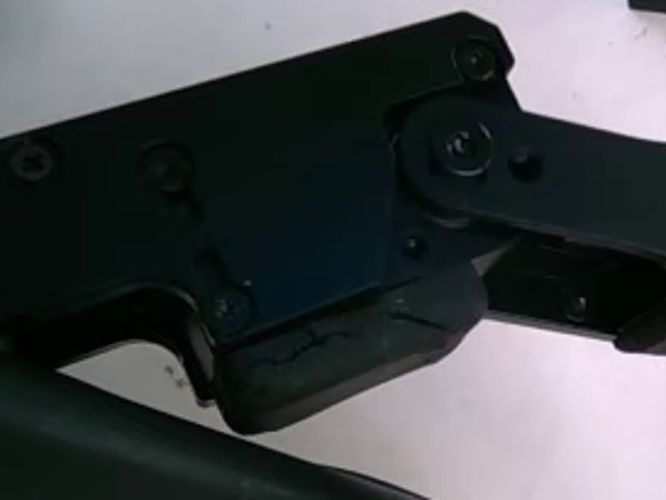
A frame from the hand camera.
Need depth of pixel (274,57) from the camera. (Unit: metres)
0.204

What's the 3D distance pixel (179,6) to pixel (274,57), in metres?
0.023

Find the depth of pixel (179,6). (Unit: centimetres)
18.8

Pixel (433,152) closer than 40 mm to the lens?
no

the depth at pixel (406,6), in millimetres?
222

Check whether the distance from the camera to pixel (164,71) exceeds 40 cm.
no

